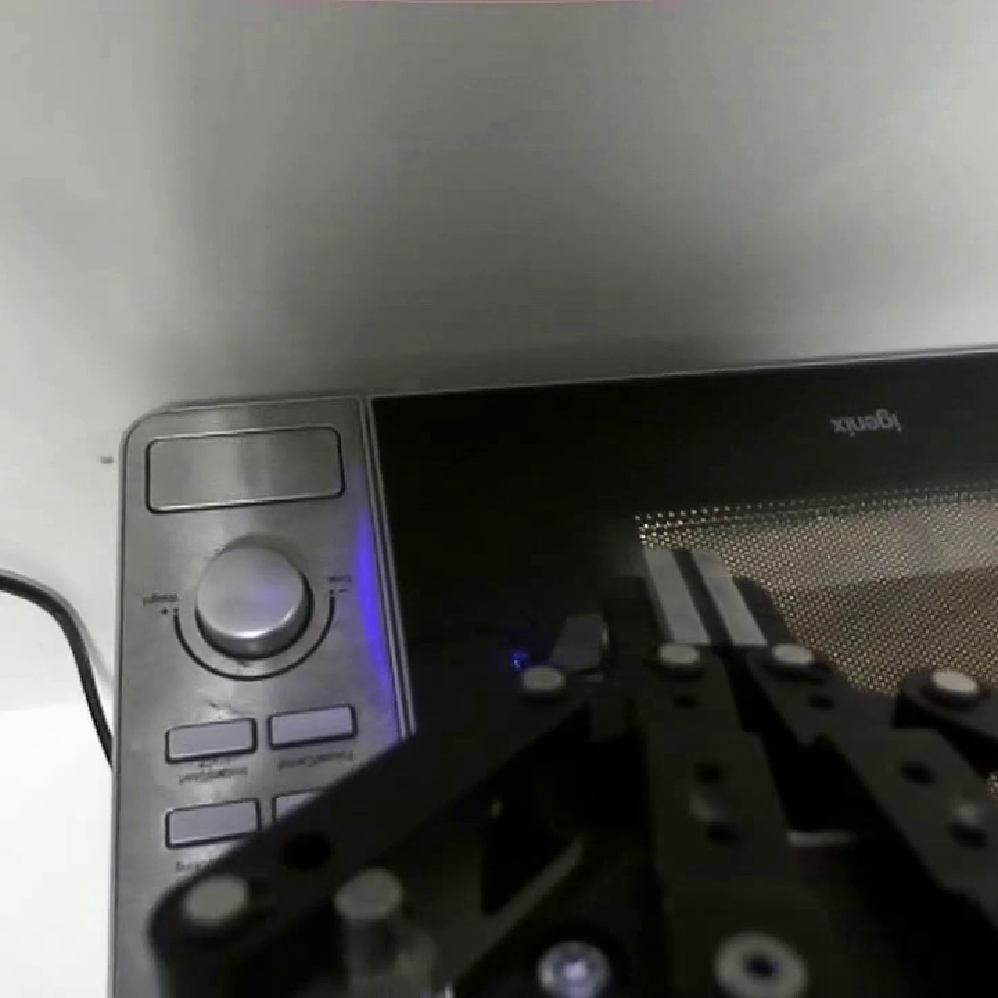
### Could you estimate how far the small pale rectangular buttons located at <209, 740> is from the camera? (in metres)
0.256 metres or so.

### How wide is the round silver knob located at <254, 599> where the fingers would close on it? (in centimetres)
About 3.2 centimetres.

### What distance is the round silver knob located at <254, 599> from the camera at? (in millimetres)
I'd say 269 millimetres.

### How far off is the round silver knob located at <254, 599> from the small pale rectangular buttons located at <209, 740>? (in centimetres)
~4.0 centimetres

